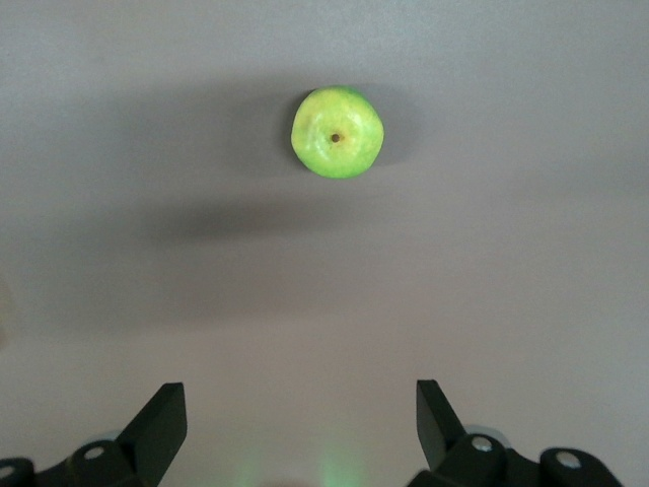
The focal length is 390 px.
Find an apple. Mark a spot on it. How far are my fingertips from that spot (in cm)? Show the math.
Where the fingertips would meet: pixel (301, 388), depth ≈ 16.4 cm
Apple: pixel (337, 134), depth ≈ 33.3 cm
Forward = object depth - fingertip depth = 33.3 - 16.4 = 16.9 cm
Right of the fingertips ≈ 1.9 cm
Down from the fingertips ≈ -15.4 cm
Distance = sqrt(forward^2 + right^2 + down^2) = sqrt(16.9^2 + 1.9^2 + (-15.4)^2) = 22.9 cm
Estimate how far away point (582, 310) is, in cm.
48.6
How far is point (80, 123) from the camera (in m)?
0.376
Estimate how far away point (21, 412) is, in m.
0.540
